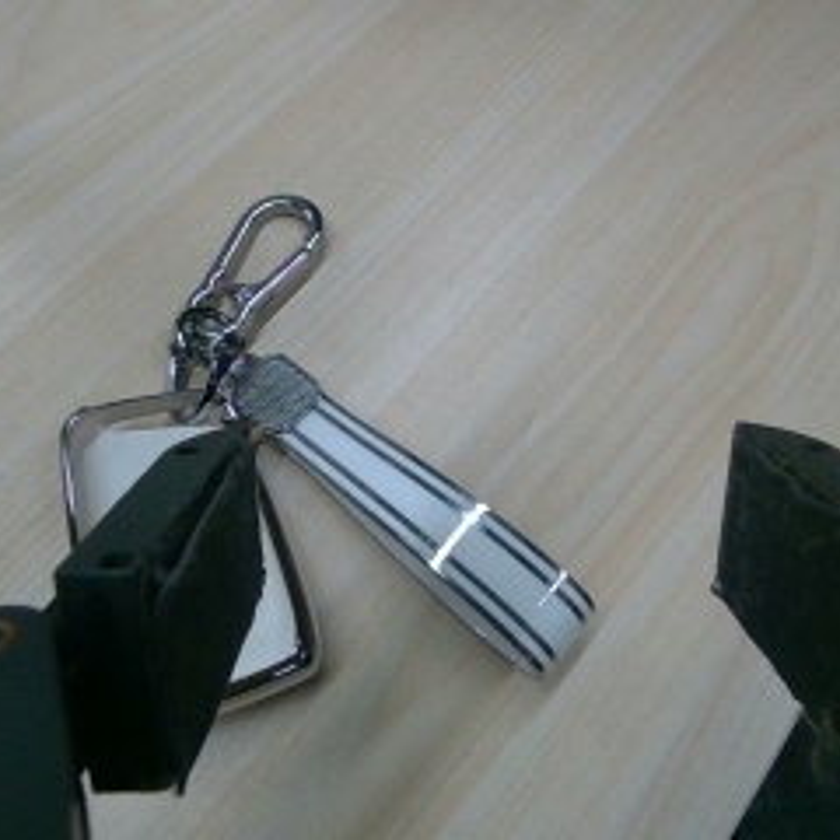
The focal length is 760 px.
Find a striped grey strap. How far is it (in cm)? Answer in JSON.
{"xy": [519, 600], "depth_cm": 14.3}
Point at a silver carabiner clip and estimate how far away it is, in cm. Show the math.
Pixel: (229, 306)
Edge pixels: (208, 274), (270, 314)
Apparent span = √((270 - 208)² + (314 - 274)²) = 74 px
True span ≈ 1.8 cm
Depth = focal length · true span / apparent span = 760 · 1.8 / 74 = 18.5 cm
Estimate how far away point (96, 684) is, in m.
0.07
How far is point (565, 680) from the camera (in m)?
0.15
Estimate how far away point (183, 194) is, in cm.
19.8
